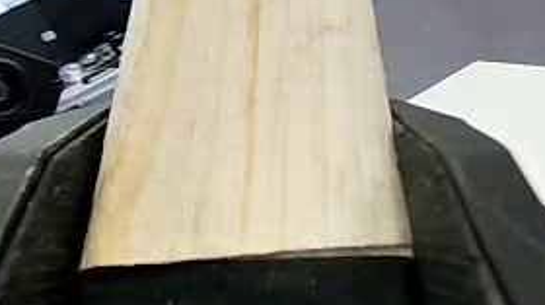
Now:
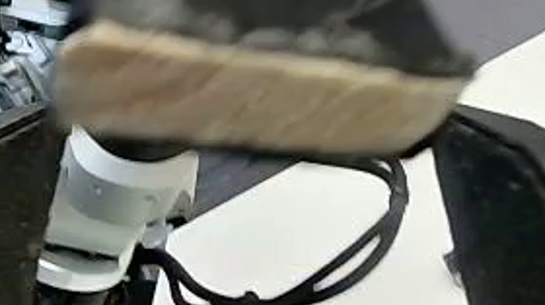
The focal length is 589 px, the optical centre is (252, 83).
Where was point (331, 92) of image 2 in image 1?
moved
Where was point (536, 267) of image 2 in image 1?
on the gripper
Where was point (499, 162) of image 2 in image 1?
on the gripper
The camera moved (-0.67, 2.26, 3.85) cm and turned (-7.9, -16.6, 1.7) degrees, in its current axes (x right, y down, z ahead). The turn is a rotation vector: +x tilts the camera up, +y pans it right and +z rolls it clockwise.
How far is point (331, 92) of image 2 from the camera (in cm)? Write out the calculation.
Same point in image 1: it moved, so can't triangulate
Depth ≈ 7.4 cm
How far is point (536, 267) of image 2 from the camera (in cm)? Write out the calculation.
Same point in image 1: it moves with the camera, so can't triangulate
Depth ≈ 6.8 cm
